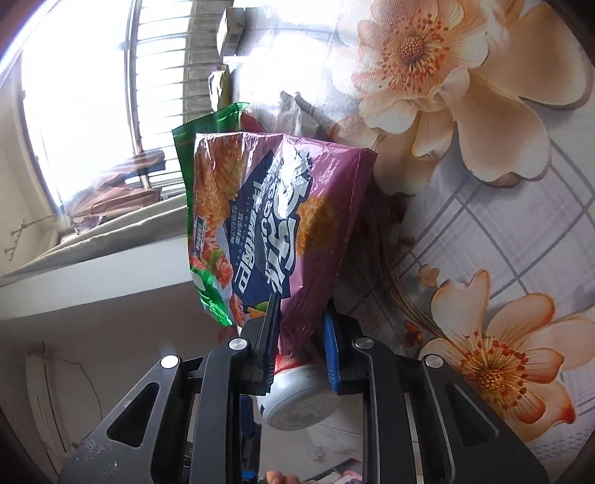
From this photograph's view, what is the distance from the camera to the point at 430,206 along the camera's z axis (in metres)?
0.07

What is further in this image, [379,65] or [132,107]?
[132,107]

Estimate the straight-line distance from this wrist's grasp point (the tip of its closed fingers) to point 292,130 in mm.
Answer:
109

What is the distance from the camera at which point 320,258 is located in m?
0.10

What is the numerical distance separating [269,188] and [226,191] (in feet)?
0.21

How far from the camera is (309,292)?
101 mm

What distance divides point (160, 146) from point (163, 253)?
3.985 feet

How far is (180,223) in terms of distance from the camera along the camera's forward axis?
1198mm

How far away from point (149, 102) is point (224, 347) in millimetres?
2089

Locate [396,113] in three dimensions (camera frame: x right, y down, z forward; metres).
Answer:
(0.033, -0.047, 0.067)

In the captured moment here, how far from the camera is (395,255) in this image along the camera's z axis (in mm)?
86

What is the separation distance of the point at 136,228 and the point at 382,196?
4.649 ft

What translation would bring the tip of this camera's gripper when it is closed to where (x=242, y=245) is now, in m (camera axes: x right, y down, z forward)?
(-0.044, -0.037, 0.029)

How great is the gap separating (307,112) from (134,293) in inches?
46.93

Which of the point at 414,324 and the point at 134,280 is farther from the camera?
the point at 134,280

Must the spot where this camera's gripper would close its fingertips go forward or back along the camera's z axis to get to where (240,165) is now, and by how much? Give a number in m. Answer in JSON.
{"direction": "forward", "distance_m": 0.025}

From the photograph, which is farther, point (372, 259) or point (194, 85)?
point (194, 85)

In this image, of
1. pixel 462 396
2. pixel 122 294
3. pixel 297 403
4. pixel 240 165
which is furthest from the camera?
pixel 122 294

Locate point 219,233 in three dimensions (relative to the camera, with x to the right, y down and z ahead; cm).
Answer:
(-7.3, -1.1, 19.2)

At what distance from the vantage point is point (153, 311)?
0.98 m

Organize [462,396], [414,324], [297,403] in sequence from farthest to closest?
[297,403], [414,324], [462,396]

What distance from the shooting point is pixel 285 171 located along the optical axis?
112 millimetres

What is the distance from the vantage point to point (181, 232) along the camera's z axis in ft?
3.97

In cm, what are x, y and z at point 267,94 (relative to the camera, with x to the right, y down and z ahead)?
(-3.1, -12.9, 16.4)

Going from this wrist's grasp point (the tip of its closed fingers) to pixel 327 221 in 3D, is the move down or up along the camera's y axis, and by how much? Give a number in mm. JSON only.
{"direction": "up", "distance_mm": 46}

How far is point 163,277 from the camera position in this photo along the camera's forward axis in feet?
3.30

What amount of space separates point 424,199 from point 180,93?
2068mm
